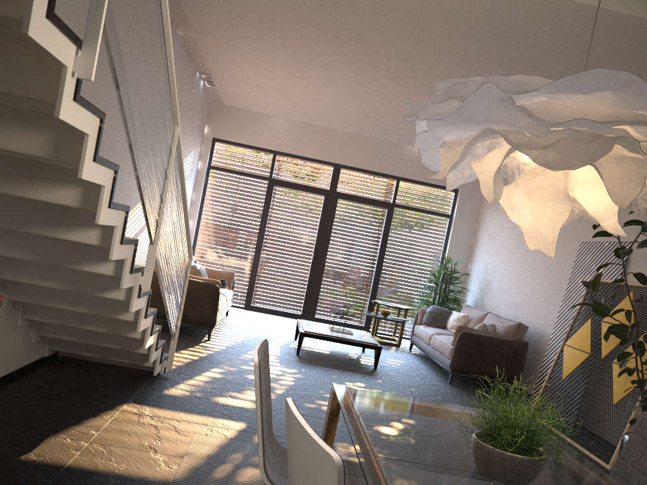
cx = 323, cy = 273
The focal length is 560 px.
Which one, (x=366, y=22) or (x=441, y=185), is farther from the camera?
(x=441, y=185)

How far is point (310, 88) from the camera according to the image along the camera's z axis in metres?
7.47

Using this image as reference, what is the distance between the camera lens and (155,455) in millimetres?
3188

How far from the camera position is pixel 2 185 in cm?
247

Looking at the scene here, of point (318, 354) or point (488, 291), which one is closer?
point (318, 354)

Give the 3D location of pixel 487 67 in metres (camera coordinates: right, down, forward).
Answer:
(1.63, -2.04, 5.55)

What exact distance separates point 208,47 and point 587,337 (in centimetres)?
533

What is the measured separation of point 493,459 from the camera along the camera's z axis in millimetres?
1763

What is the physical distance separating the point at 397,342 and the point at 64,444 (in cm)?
712

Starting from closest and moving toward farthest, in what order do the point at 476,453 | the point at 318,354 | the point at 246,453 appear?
the point at 476,453 < the point at 246,453 < the point at 318,354

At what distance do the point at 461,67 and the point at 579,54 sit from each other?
1192 millimetres

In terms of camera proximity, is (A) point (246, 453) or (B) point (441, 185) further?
(B) point (441, 185)

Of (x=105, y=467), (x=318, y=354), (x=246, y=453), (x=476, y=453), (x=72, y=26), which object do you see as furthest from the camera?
(x=318, y=354)

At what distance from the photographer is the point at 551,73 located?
17.7 feet

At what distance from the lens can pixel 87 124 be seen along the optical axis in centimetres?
211

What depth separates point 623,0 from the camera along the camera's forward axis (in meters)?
4.01

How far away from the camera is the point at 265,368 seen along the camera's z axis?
225 cm

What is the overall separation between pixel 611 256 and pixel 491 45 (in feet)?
8.41

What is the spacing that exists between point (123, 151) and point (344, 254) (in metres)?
5.39

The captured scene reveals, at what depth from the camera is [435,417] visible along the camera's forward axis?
243cm

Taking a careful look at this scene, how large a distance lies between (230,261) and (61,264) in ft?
23.2

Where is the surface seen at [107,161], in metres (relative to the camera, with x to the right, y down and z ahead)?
(-0.92, -0.47, 2.38)

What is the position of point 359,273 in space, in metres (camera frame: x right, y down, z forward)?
(0.67, 0.01, 10.33)
